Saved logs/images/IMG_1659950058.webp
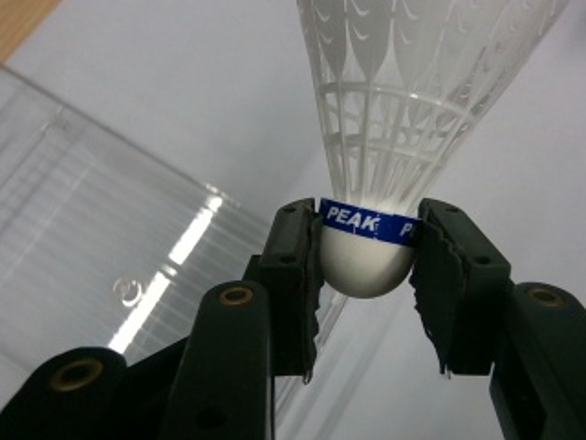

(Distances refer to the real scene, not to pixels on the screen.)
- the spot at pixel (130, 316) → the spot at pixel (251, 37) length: 8.9 inches
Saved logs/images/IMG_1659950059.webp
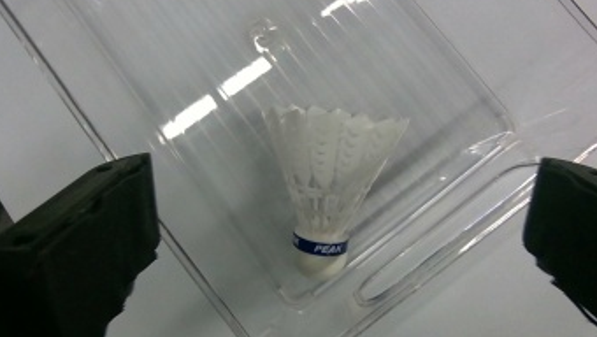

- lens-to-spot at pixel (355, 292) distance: 7.7 inches
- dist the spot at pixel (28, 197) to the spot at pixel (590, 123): 11.9 inches
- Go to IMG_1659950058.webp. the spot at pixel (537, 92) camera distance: 11.7 inches
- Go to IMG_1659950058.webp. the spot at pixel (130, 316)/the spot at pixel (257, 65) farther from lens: the spot at pixel (257, 65)
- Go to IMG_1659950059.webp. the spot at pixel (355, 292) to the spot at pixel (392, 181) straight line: 2.4 inches
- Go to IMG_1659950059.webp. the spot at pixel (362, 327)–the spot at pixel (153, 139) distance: 5.8 inches
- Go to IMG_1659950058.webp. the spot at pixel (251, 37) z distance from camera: 12.6 inches
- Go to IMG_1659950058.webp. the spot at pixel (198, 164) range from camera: 11.7 inches
